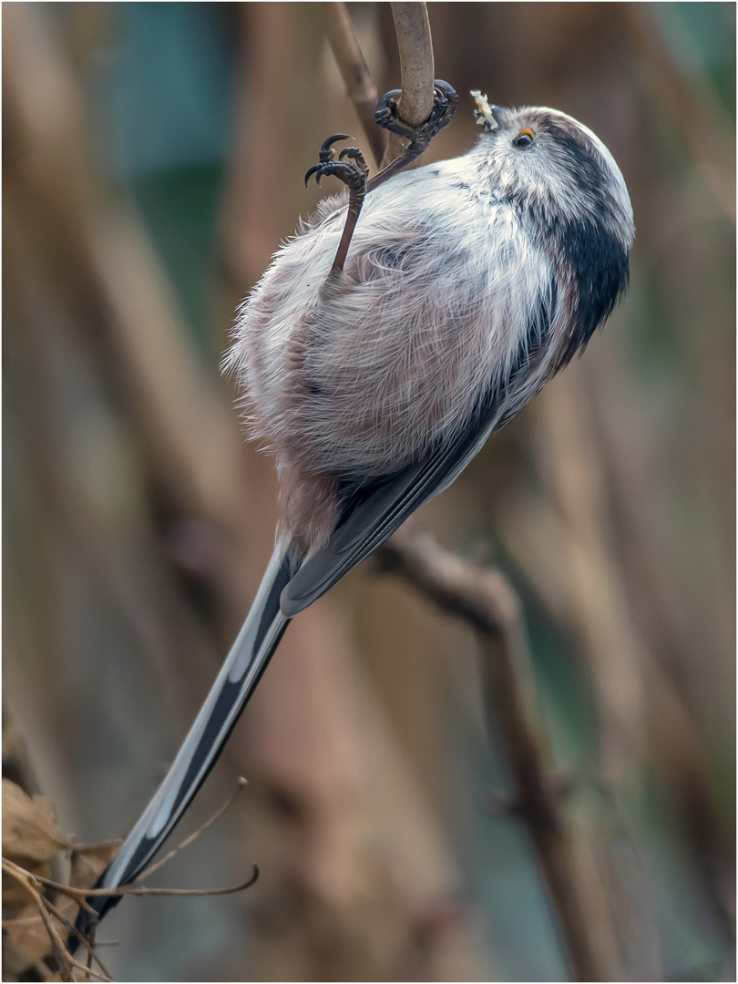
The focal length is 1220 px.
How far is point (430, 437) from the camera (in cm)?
19.7
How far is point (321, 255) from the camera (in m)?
0.195
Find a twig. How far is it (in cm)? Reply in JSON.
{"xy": [196, 834], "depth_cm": 17.9}
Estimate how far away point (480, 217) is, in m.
0.193
